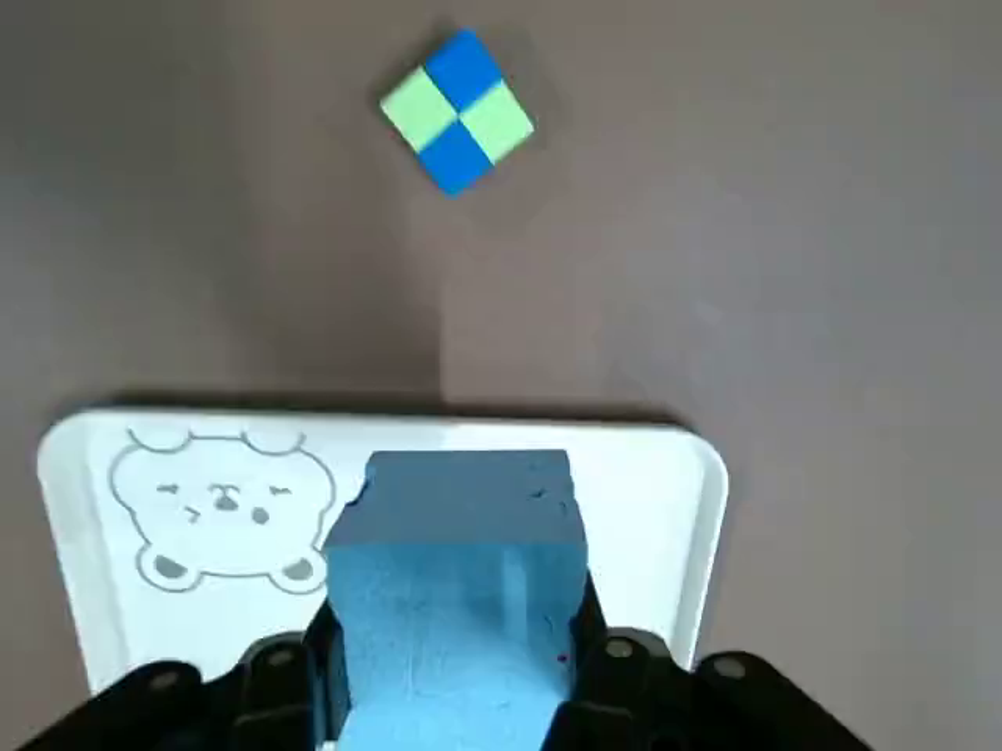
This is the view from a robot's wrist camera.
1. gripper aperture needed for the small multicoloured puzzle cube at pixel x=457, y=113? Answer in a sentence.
The small multicoloured puzzle cube at pixel x=457, y=113 is roughly 39 millimeters across.
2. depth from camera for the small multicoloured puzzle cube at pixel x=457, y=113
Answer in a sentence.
In this image, the depth of the small multicoloured puzzle cube at pixel x=457, y=113 is roughly 212 millimeters.
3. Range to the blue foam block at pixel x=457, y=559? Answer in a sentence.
Along the camera's viewing axis, the blue foam block at pixel x=457, y=559 is 126 millimeters out.
